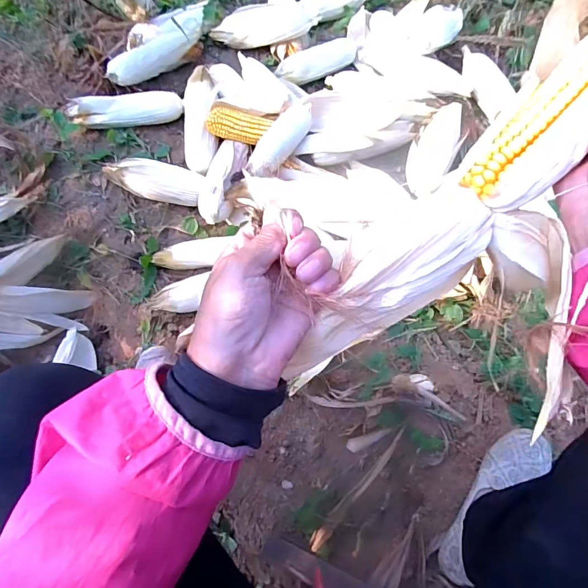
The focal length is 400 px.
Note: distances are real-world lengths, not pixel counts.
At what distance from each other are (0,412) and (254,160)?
54.4 centimetres

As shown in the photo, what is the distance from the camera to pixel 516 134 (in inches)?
10.21

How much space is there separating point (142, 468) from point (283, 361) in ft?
0.318

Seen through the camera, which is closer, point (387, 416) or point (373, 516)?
point (373, 516)

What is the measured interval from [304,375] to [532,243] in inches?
16.62

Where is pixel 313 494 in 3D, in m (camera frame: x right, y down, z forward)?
(0.029, 0.306, 0.613)

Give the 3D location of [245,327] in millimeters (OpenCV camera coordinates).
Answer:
(-28, 20, 232)

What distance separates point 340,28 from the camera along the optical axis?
919mm

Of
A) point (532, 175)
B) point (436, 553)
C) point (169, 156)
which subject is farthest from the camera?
point (169, 156)

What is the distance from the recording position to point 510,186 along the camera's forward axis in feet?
0.864

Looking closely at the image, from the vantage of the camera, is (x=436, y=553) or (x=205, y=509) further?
(x=436, y=553)

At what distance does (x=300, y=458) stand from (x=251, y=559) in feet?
0.547

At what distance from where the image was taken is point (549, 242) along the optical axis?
28.3 cm

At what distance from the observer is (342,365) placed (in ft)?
2.195

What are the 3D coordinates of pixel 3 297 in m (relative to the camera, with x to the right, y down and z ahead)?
(-0.472, 0.006, 0.655)

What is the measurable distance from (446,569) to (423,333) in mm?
339

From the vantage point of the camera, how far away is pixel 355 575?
57.4 centimetres

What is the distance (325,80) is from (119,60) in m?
0.417

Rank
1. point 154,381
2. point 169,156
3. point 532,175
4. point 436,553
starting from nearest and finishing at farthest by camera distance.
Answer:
point 154,381 < point 532,175 < point 436,553 < point 169,156

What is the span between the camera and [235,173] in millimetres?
737

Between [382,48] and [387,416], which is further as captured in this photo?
[382,48]

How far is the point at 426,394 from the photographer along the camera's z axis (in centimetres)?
51.0

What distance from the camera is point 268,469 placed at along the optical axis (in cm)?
64.1
